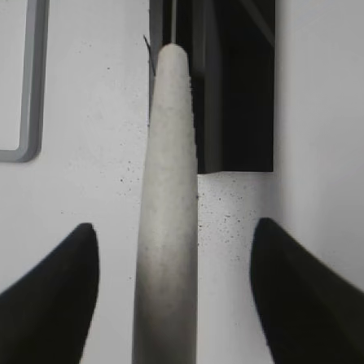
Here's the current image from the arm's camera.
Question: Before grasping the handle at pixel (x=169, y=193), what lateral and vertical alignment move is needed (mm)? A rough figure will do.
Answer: Move 2 millimeters left and 20 millimeters up to align with the handle at pixel (x=169, y=193).

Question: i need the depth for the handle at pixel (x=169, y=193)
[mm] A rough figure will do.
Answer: The handle at pixel (x=169, y=193) sits about 114 millimeters away.

